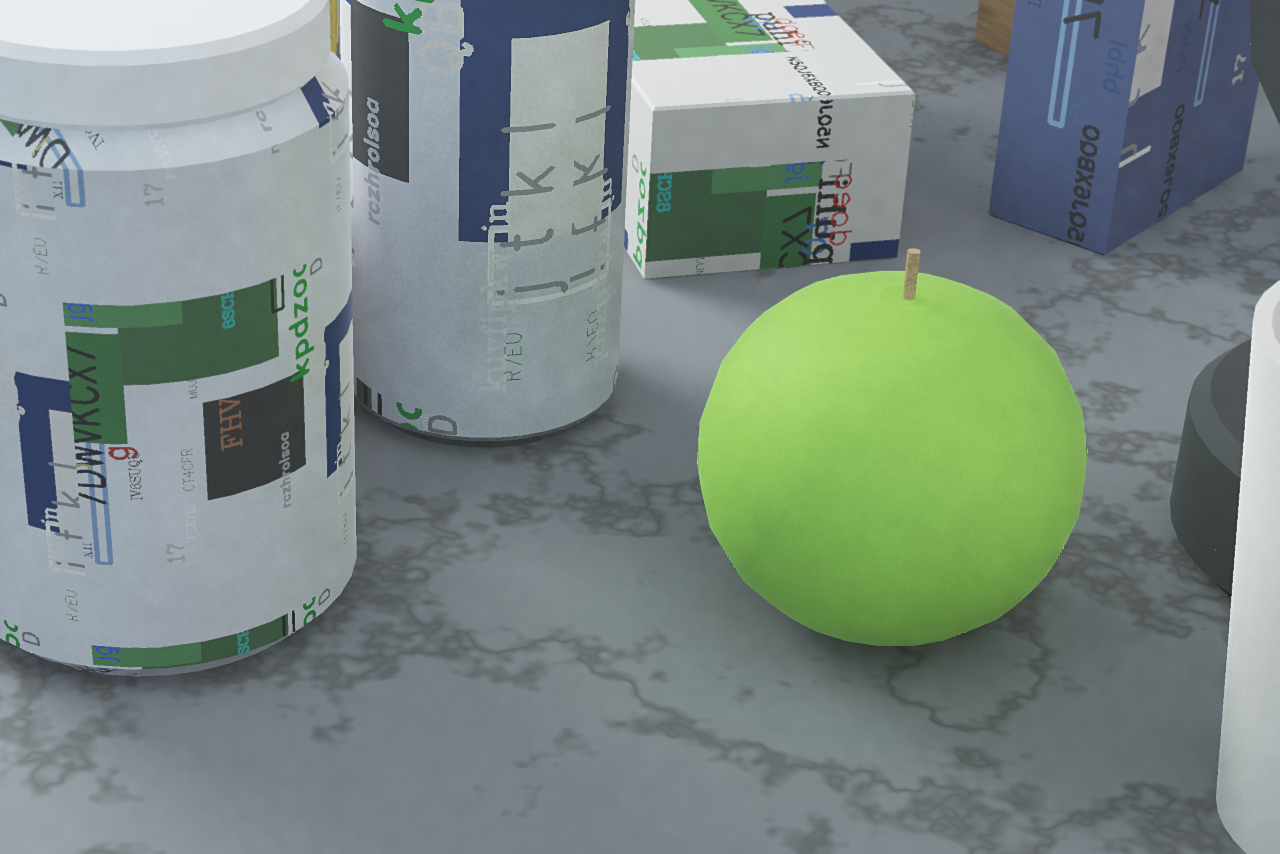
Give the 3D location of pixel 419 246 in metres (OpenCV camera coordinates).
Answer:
(-0.049, -0.040, 0.528)

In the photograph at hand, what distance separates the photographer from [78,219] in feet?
1.36

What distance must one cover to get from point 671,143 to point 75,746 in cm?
24.3

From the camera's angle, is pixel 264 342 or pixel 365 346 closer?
pixel 264 342

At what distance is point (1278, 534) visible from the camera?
1.323ft

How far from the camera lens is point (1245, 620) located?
16.58 inches

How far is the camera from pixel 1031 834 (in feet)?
1.45

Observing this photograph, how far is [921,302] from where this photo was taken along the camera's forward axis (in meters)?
0.47

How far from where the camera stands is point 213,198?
420mm

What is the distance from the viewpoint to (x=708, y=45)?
0.65 metres

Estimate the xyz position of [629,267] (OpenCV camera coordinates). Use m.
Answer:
(-0.003, -0.043, 0.643)

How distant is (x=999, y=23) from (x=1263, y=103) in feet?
0.30

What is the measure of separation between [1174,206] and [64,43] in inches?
14.87

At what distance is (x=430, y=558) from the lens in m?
0.51

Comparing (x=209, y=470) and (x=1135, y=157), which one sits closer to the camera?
(x=209, y=470)

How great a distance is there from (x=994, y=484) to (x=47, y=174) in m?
0.18

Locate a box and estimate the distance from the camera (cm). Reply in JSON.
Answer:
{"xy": [760, 140], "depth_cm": 62.4}

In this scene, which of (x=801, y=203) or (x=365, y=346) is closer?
(x=365, y=346)
